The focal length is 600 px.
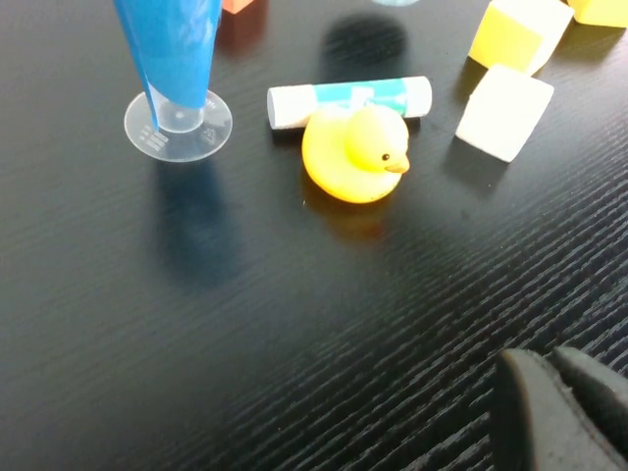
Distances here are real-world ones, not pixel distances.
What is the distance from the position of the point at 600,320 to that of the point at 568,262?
31 millimetres

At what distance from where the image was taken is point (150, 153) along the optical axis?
0.958ft

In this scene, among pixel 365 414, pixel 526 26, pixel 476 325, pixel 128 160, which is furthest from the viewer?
pixel 526 26

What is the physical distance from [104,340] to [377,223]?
0.131 m

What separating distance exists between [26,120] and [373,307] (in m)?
0.193

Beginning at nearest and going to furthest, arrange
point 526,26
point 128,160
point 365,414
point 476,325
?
1. point 365,414
2. point 476,325
3. point 128,160
4. point 526,26

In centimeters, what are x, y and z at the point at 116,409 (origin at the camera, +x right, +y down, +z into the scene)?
(-7.4, 6.2, 22.1)

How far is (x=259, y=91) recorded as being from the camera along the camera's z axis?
1.075 ft

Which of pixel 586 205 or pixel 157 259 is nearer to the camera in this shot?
pixel 157 259

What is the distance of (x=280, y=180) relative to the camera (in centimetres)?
29.3

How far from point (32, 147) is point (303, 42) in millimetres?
163

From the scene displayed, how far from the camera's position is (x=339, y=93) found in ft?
0.997

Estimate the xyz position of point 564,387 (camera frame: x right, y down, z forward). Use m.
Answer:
(0.040, 0.023, 0.096)

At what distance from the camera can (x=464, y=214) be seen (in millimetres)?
294

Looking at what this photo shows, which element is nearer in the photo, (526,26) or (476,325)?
(476,325)

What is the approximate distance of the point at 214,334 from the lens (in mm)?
242

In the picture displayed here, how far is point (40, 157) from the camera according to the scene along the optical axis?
28.4 centimetres

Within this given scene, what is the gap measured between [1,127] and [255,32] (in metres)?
0.150

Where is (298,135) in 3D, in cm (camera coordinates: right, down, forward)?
(-0.9, -5.5, 31.2)

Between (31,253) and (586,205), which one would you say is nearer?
(31,253)

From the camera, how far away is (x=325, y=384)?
23.5cm

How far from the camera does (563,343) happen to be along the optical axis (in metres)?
0.258
